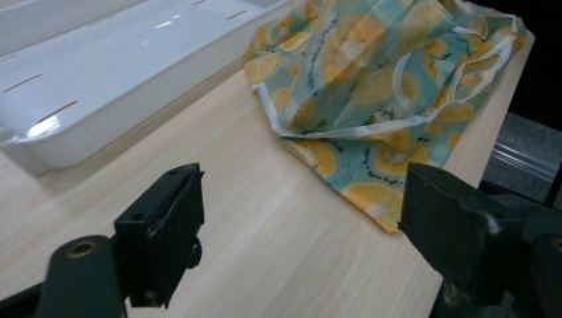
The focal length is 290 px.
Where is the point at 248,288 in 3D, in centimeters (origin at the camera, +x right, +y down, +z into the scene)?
(-1.9, 7.6, 16.8)

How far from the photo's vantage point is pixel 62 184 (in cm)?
20.6

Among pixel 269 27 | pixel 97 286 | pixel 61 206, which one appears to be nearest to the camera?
pixel 97 286

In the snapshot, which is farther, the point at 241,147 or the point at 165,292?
the point at 241,147

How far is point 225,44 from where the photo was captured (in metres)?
0.276

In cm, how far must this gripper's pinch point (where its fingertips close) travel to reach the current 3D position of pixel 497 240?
6.4

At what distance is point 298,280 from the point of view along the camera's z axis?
0.566 feet

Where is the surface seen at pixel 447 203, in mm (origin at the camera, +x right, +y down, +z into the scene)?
(44, 12, 76)

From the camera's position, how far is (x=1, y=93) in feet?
0.838

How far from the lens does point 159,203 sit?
7.3 centimetres

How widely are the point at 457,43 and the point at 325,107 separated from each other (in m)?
0.175

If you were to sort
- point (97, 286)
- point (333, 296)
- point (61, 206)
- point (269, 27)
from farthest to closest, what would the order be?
point (269, 27) > point (61, 206) > point (333, 296) > point (97, 286)

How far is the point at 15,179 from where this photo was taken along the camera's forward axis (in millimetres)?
206

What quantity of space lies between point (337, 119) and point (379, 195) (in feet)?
0.201

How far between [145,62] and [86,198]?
0.162m

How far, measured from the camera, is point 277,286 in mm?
170

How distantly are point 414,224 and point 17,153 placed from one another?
0.238 meters

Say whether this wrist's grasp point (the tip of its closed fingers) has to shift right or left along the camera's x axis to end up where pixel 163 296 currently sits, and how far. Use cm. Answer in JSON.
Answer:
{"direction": "left", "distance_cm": 3.9}

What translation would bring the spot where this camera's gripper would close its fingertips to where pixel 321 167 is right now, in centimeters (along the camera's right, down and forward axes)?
(2.0, -0.1, 9.9)

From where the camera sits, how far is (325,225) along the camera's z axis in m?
0.195

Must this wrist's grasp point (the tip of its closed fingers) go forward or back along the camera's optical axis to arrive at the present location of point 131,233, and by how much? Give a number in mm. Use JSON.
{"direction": "back", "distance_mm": 48}

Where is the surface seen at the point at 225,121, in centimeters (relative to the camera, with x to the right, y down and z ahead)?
(-4.8, -3.3, 25.2)

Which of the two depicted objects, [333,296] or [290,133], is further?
[290,133]

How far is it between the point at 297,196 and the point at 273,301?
7.2cm

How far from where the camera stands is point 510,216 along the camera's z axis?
0.064 m

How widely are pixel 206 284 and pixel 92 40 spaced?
1.002 ft

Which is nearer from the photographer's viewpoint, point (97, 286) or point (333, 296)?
point (97, 286)
